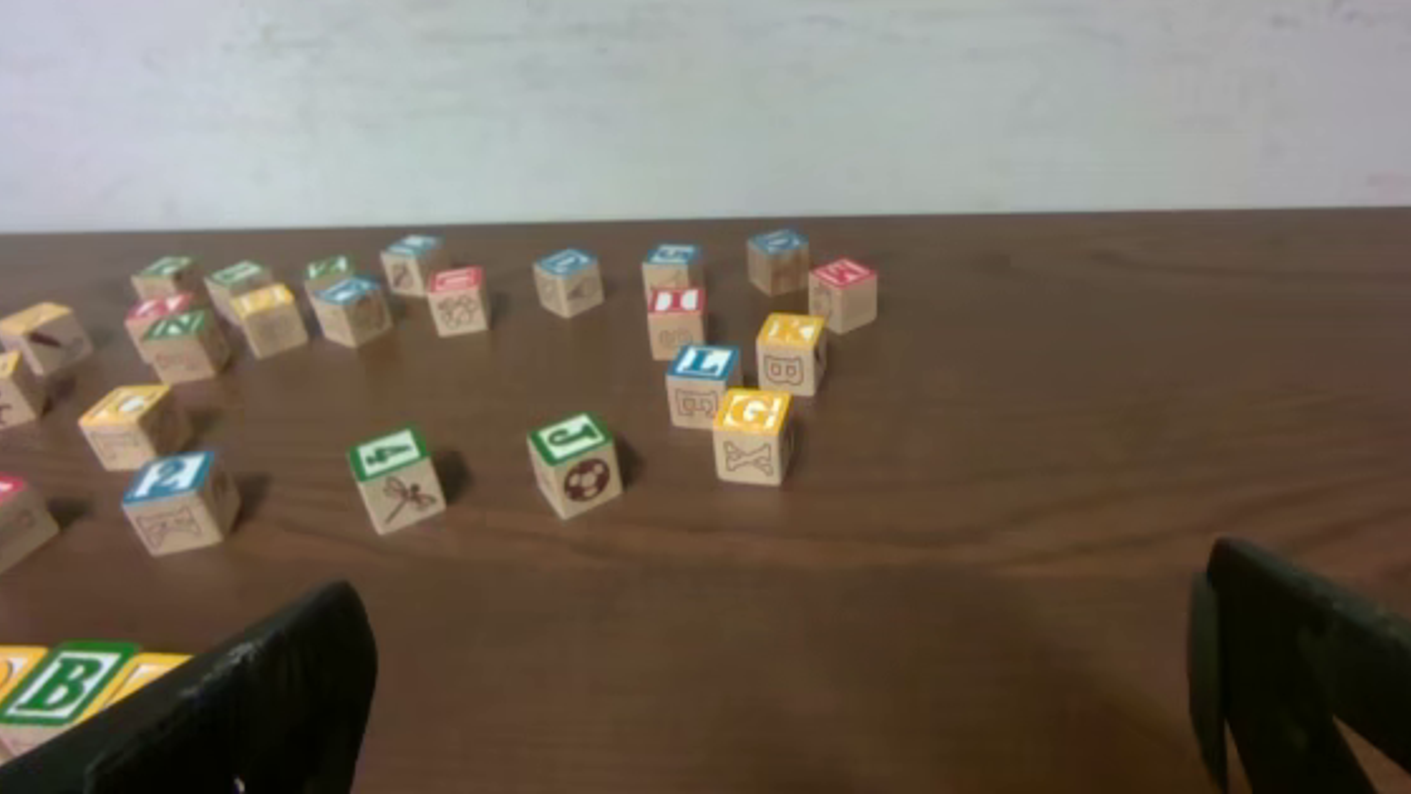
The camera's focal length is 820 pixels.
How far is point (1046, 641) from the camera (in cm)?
28.6
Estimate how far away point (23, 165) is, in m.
0.652
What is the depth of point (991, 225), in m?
0.590
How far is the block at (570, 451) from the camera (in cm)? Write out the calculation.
True size ≈ 4.0 cm
Endpoints: (559, 421), (593, 508)
Size in the image = √((593 - 559)² + (508 - 421)²) = 93 px
Depth = focal length · true size / size in the image = 820 · 4.0 / 93 = 35.3 cm
